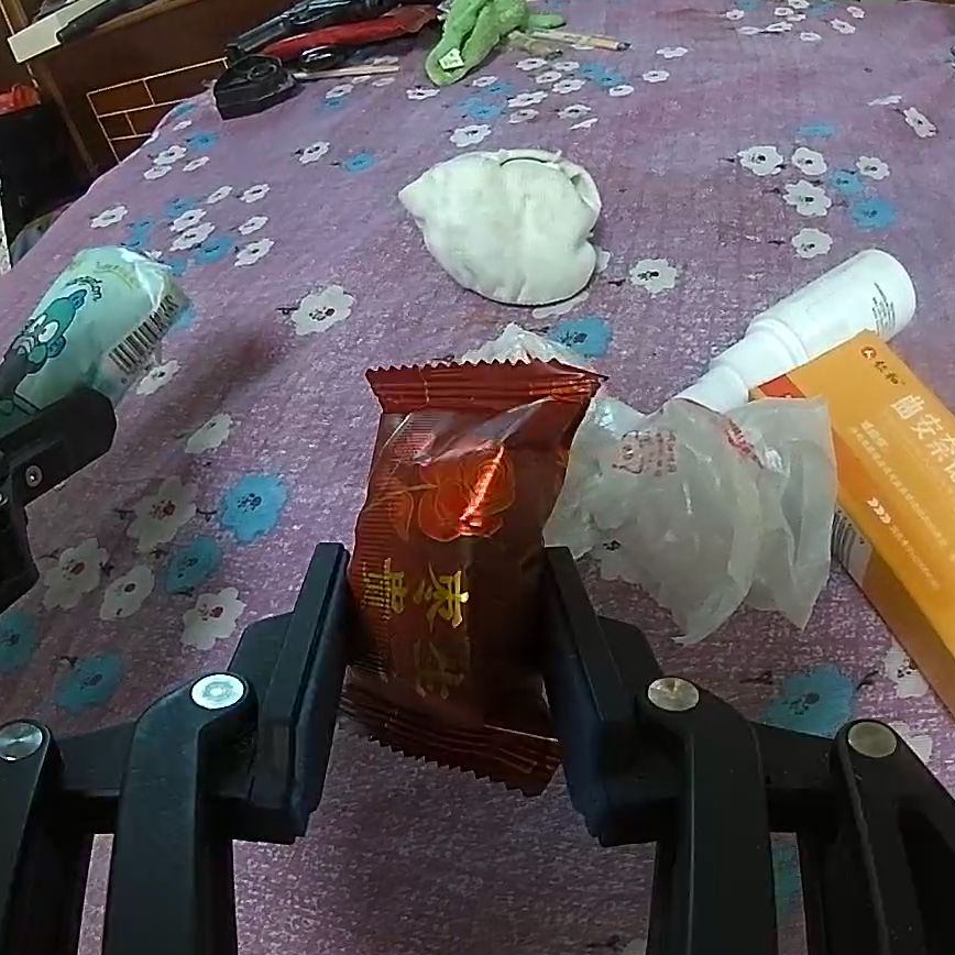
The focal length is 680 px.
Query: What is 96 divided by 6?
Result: 96 divided by 6 is 16.
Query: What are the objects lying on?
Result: A purple flowered cloth
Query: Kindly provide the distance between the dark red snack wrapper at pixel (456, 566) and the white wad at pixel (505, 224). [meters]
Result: 0.153
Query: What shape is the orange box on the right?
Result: The orange box is a long rectangular shape.
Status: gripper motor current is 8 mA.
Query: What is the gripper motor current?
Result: The gripper motor current is 8 mA.
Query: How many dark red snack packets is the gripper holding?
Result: The gripper is holding one dark red snack packet.
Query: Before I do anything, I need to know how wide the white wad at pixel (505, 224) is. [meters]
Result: 0.063
